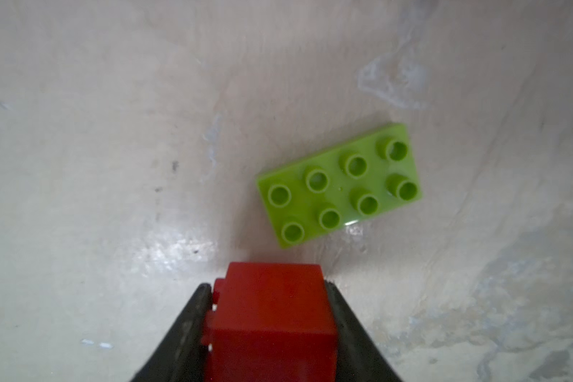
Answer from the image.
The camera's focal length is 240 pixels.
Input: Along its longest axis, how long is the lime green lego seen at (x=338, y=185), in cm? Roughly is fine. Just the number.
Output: 6
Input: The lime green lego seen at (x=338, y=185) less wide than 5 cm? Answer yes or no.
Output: yes
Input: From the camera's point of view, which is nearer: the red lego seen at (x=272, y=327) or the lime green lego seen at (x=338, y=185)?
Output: red lego
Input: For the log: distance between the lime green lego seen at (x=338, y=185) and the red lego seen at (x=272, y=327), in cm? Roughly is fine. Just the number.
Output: 5
